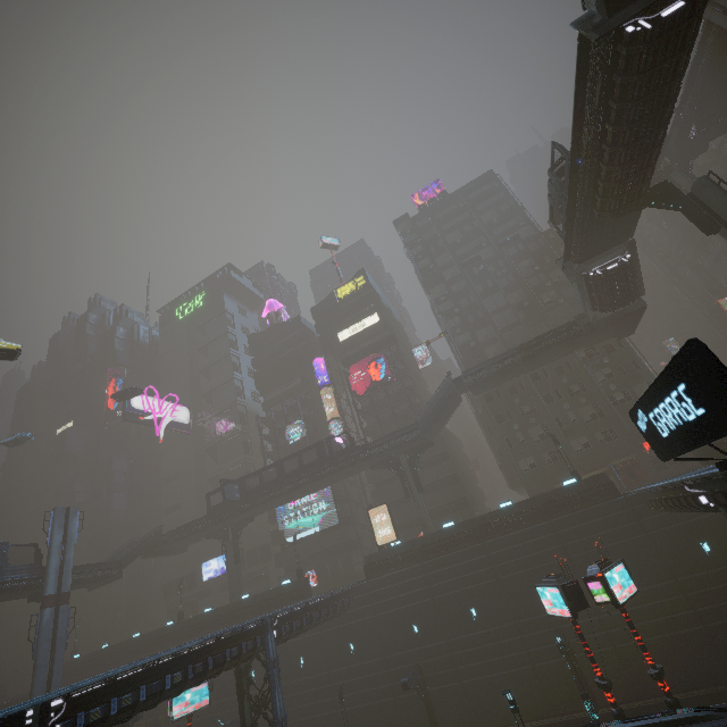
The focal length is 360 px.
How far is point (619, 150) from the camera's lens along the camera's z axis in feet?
65.9

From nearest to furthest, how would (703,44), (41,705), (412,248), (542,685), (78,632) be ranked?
(41,705) < (542,685) < (703,44) < (412,248) < (78,632)

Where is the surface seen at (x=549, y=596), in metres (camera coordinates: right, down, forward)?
(10.00, 12.56, 19.56)

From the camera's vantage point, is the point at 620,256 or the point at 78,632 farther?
the point at 78,632

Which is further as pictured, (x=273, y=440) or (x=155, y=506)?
(x=155, y=506)

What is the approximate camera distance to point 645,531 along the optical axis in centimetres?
2819

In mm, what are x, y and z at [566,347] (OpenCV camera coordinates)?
(20918, -1699, 37500)

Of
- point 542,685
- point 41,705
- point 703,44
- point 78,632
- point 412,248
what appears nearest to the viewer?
point 41,705

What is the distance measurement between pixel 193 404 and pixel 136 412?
12.7m

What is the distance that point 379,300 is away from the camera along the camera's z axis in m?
62.6

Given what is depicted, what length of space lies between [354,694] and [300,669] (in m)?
6.06

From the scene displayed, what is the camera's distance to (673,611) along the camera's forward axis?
25766 millimetres

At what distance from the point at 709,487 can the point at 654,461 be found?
2731cm

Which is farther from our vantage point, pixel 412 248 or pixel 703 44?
pixel 412 248

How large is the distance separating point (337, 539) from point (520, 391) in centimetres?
3094

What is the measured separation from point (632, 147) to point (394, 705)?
43975mm

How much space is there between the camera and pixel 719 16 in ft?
89.8

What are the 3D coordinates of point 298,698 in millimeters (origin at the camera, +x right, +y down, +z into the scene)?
(-6154, 31521, 34250)

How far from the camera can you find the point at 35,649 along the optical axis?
104 ft

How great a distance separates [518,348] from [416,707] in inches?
1305

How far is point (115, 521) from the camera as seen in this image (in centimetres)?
7081

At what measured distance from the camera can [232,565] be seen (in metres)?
45.9

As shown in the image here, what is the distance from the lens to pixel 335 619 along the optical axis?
35219 mm
